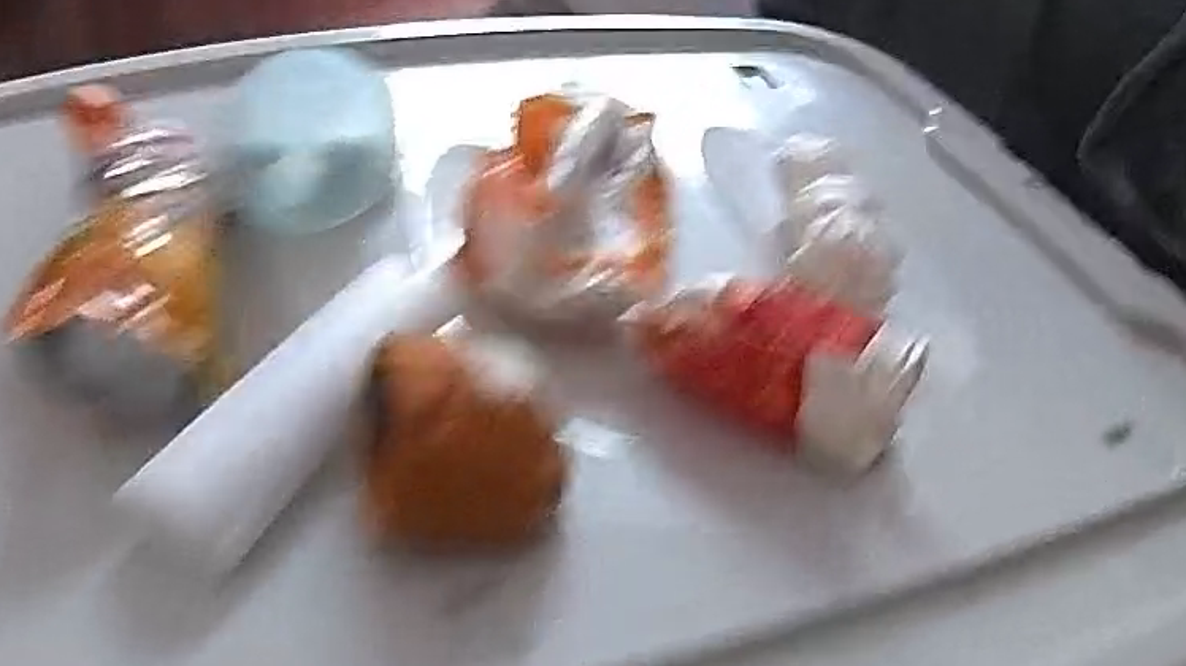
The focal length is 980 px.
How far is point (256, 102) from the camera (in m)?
0.29
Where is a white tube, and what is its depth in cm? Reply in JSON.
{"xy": [287, 411], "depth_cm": 24.6}
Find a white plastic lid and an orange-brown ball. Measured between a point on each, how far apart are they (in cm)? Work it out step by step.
White plastic lid: pixel (811, 617), depth ≈ 24.1 cm
Orange-brown ball: pixel (462, 443), depth ≈ 22.6 cm
Difference in the image plane ≈ 9.5 cm
Depth difference = 24.1 - 22.6 = 1.5 cm
Distance = sqrt(difference in the image plane^2 + depth difference^2) = sqrt(9.5^2 + 1.5^2) = 9.6 cm
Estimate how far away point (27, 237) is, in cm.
31.0
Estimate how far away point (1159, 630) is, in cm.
24.6
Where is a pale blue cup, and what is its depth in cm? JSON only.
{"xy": [319, 157], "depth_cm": 30.1}
